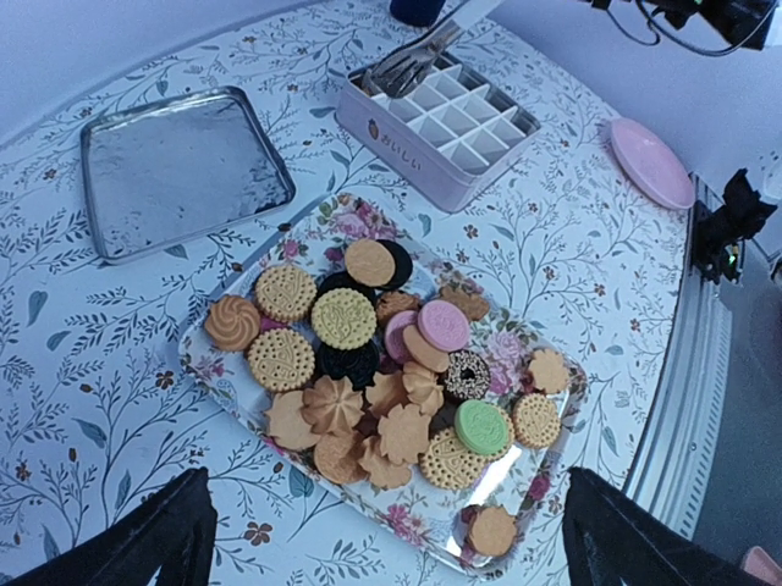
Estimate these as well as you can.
Query: What's the grasp width for the golden cookie seen at <281, 357>? Measure in cm. Tell me briefly.
Result: Roughly 4.7 centimetres.
Query: The floral tray or the thin metal utensil: which one is farther away from the camera? Tell me briefly.
Result: The thin metal utensil, I'd say.
Query: Guess how far the golden cookie seen at <281, 357> is from the lens. Measure in cm. Tell me briefly.
Result: 28.5 centimetres, roughly.
